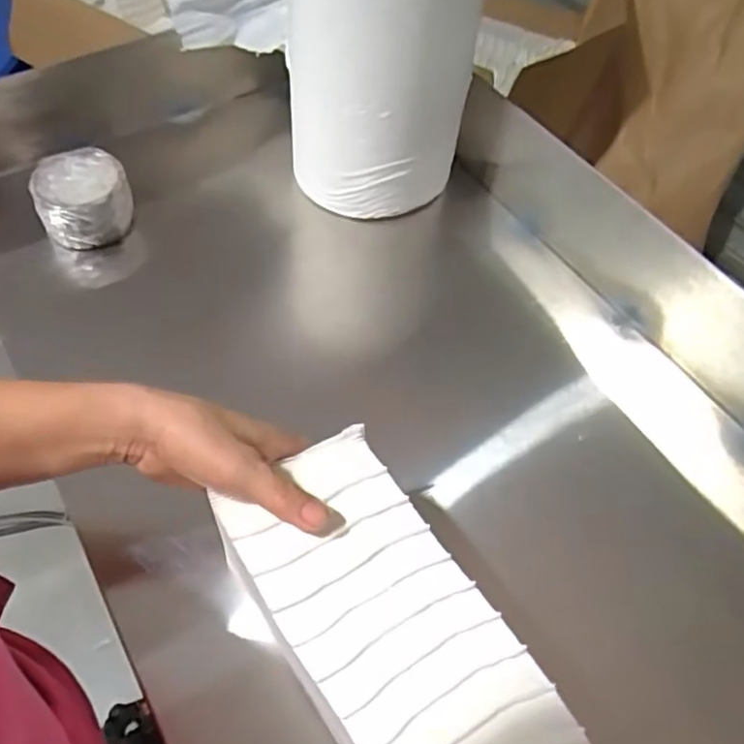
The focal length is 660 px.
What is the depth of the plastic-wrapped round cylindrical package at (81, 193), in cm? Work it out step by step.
Endpoints: (32, 199), (133, 199)
Actual size ~ 9.6 cm
Size in pixels = 133 - 32 = 101 px
Distance = focal length * actual size / size in pixels = 660 * 9.6 / 101 = 62.7 cm
